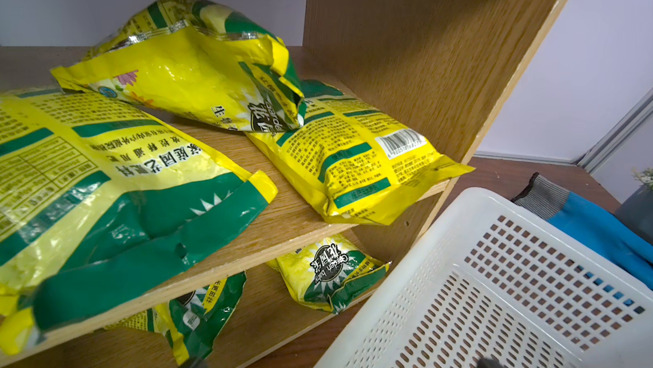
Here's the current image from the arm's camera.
### Which way, up or down in the wrist camera picture, should the jaws move so they point straight at the yellow-and-green plastic fertilizer bag at column 191, row 61?
up

### What's the distance between the gripper's fingertips and the white basket at column 498, row 289 in mm? Digits only.
342

### how far do I still have to push forward to be even with the yellow-and-green plastic fertilizer bag at column 191, row 61
Give it in mm. Digits only.
106

### In image terms, is the yellow-and-green plastic fertilizer bag at column 191, row 61 left of the end effector? Yes or no?
Yes.

